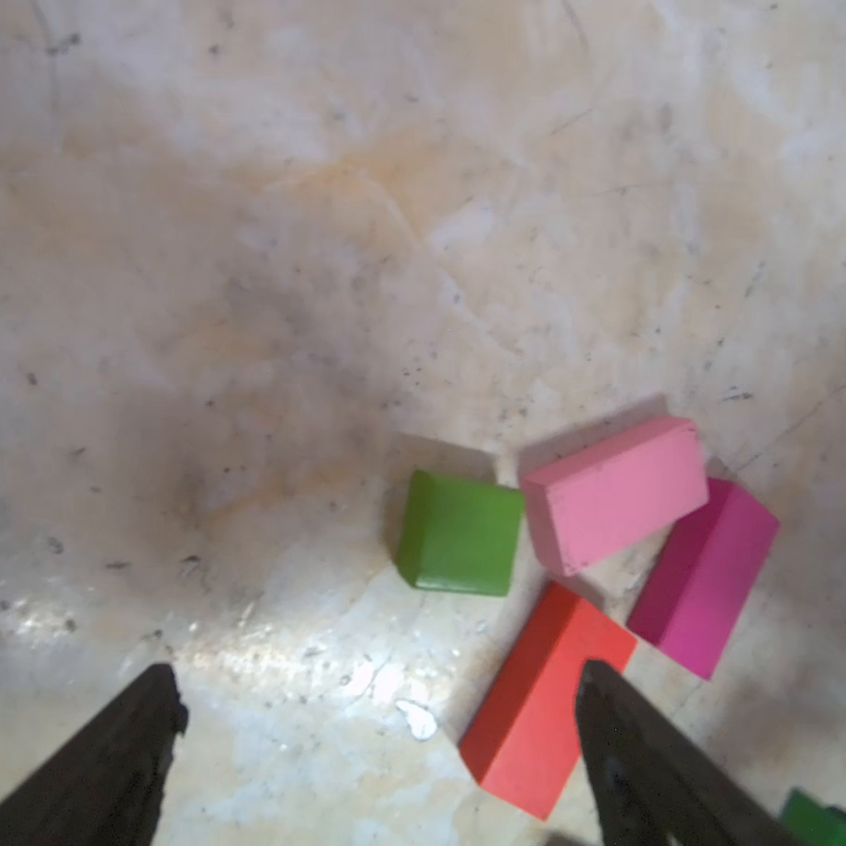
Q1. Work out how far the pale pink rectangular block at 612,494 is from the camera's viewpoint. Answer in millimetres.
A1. 147 mm

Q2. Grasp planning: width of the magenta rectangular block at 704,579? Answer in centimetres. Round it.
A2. 3 cm

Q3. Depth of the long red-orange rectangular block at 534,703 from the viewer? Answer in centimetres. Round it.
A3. 14 cm

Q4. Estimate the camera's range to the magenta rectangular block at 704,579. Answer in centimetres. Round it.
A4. 16 cm

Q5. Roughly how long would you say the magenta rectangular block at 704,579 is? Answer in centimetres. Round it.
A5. 6 cm

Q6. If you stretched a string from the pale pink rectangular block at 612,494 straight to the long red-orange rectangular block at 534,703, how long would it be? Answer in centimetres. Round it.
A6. 6 cm

